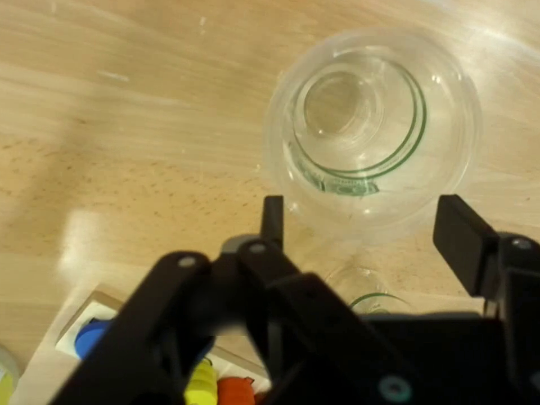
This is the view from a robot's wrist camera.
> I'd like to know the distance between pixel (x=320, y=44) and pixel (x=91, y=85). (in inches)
6.1
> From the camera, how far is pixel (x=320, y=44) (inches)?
11.3
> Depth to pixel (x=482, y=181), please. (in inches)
13.8
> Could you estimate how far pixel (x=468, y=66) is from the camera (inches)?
12.2
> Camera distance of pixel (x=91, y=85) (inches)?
11.0
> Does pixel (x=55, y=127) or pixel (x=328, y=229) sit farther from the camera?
pixel (x=328, y=229)
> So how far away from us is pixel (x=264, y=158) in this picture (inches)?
12.3
